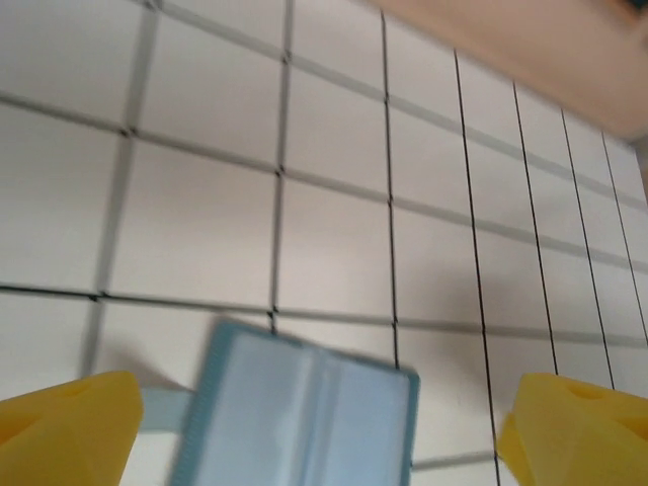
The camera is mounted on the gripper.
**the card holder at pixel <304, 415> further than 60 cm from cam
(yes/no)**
No

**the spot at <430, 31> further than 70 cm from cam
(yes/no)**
No

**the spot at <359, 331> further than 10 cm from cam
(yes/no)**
Yes

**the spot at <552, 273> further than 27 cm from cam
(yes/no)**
Yes

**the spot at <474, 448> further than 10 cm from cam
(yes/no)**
Yes

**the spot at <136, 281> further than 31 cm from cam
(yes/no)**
No

